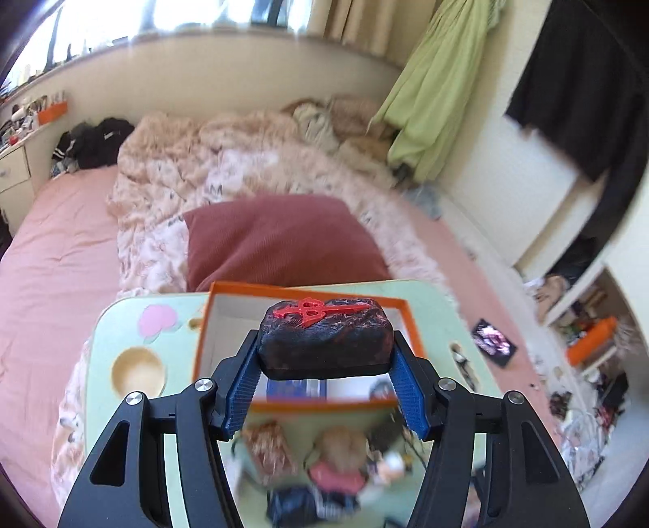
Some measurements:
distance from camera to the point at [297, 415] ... 0.225 m
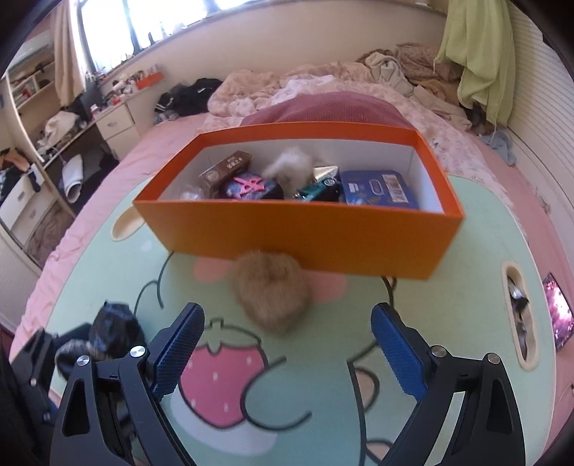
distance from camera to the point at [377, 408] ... 0.098 m
